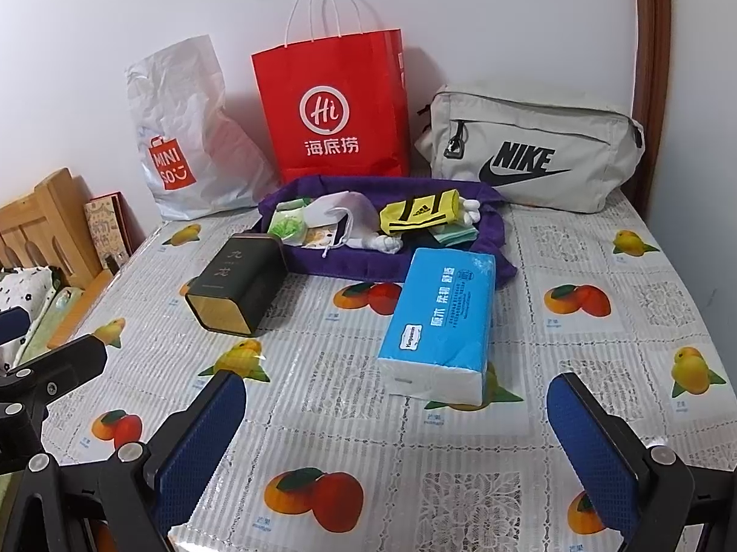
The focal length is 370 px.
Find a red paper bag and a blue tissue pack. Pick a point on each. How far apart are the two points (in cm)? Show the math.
Red paper bag: at (333, 96), depth ~ 54.0 cm
Blue tissue pack: at (437, 337), depth ~ 30.8 cm
Difference across the image ~ 35.7 cm
Depth difference = 54.0 - 30.8 = 23.2 cm
Straight-line distance = sqrt(difference across the image**2 + depth difference**2) = sqrt(35.7**2 + 23.2**2) = 42.6 cm
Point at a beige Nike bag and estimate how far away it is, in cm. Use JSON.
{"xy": [545, 146], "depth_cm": 51.6}
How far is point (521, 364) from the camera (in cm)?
34.3
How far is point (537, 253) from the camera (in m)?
0.474
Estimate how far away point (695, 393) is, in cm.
27.3
